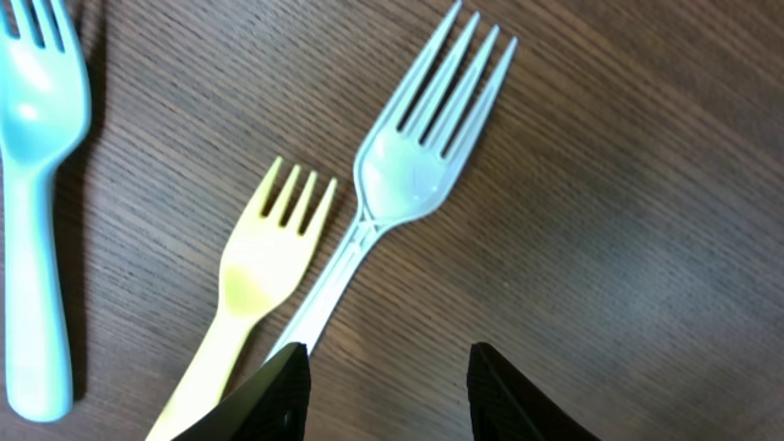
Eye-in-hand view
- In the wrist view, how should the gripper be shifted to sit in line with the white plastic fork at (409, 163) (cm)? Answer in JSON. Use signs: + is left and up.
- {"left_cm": -0.6, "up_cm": 3.5}
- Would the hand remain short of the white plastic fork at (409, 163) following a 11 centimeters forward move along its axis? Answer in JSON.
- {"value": false}
